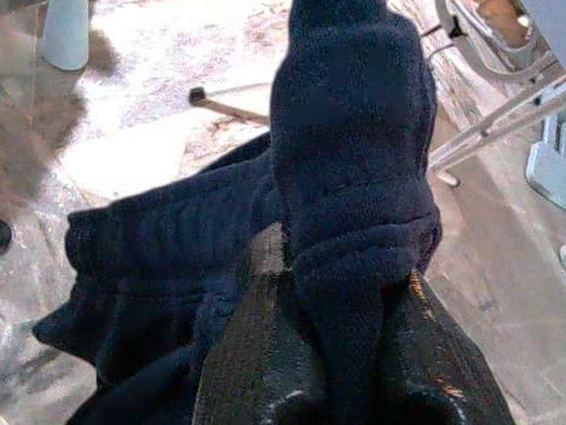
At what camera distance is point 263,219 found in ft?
0.423

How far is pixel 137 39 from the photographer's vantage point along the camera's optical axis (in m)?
1.069

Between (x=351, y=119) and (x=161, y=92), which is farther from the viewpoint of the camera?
(x=161, y=92)

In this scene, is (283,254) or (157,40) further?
(157,40)

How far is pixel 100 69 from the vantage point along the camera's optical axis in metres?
1.006

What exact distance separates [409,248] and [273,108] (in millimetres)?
35

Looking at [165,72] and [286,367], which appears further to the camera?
[165,72]

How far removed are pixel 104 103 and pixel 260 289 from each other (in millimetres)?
1001

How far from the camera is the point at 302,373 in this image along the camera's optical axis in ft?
0.195

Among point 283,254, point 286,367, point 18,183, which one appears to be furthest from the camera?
point 18,183

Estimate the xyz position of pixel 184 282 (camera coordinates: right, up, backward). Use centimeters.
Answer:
(-3.2, -2.3, -15.7)

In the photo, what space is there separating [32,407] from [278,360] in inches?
33.08

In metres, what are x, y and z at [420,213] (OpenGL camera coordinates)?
(0.022, 0.000, -0.079)

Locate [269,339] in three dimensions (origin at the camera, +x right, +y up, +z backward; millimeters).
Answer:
(-2, -16, -63)

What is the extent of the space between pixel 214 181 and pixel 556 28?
460 millimetres

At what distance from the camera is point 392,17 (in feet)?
0.279

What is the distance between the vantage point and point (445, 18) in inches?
36.90

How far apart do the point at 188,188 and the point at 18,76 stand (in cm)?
93.2

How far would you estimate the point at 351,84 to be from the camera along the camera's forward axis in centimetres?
7.9

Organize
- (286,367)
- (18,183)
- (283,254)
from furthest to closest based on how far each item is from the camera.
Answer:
(18,183), (283,254), (286,367)

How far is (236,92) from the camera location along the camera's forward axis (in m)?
1.137

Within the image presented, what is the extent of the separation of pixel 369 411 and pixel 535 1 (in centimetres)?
52.3

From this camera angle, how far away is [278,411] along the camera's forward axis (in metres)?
0.055
